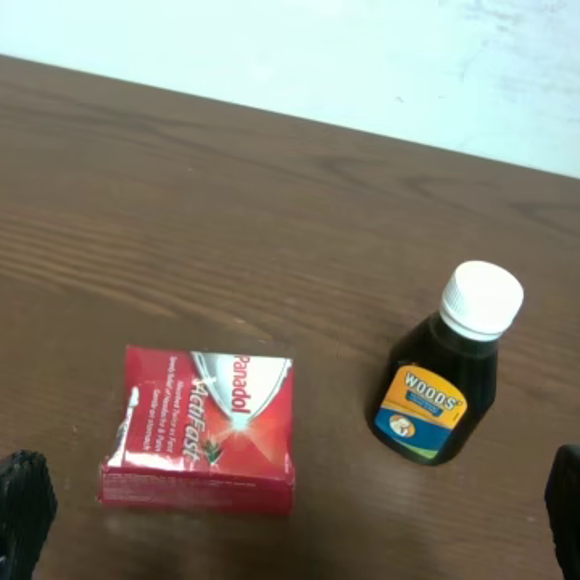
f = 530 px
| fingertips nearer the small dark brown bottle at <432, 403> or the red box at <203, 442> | The red box |
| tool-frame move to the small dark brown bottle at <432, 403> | Right by 0.069 meters; down by 0.084 meters; forward by 0.128 meters |
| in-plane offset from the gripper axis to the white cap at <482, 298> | Right by 0.080 meters; down by 0.025 meters |
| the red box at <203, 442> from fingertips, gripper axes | Left by 0.037 meters; down by 0.090 meters; forward by 0.109 meters |
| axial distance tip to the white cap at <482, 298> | 0.120 meters |
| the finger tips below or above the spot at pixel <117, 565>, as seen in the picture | Above |
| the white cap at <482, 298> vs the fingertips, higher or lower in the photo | Higher |
